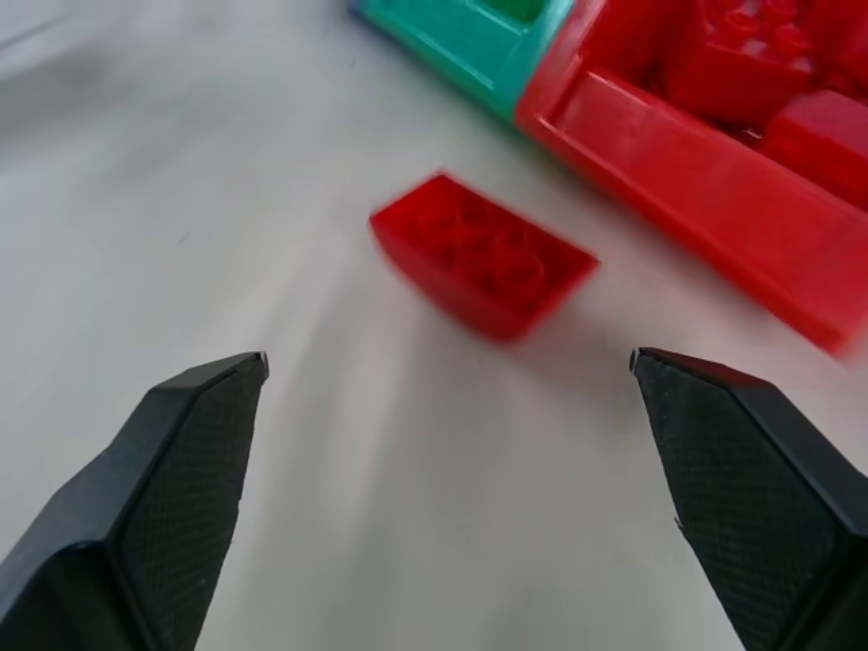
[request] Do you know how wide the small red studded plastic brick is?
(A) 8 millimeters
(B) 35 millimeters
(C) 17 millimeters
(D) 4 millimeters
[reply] B
